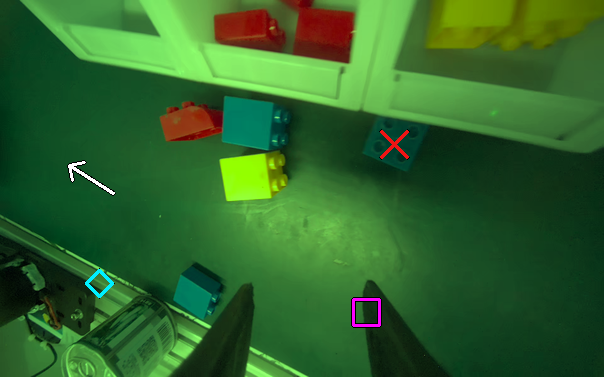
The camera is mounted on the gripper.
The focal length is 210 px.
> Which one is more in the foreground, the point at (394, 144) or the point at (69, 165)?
point at (394, 144)
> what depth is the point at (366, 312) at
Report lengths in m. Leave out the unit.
0.089
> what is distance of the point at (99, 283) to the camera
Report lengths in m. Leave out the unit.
0.265
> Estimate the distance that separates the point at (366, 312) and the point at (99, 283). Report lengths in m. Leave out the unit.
0.339
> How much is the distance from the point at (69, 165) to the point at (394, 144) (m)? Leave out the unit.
0.352
